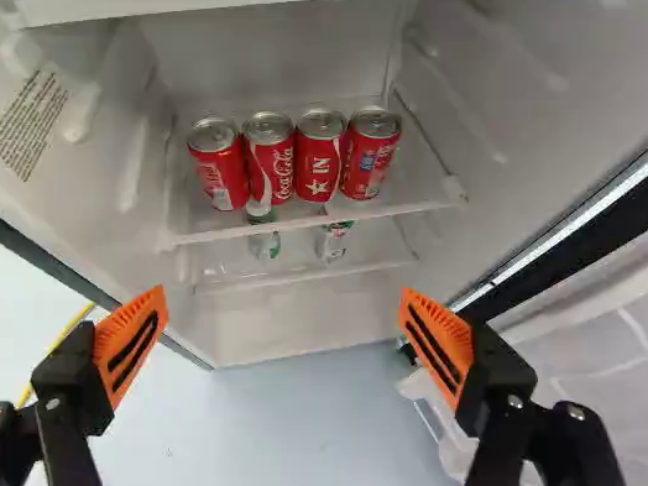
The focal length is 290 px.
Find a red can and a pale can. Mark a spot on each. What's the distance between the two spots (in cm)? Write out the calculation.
Red can: pixel (214, 137), depth ≈ 30.5 cm
Pale can: pixel (268, 144), depth ≈ 30.0 cm
Gap across the image ≈ 5.8 cm
Depth gap = 30.5 - 30.0 = 0.5 cm
Straight-line distance = sqrt(gap across the image^2 + depth gap^2) = sqrt(5.8^2 + 0.5^2) = 5.8 cm
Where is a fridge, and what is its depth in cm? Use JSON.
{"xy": [52, 58], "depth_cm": 20.1}
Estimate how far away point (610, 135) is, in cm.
21.2
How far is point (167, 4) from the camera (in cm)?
17.2
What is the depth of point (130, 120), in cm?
32.1
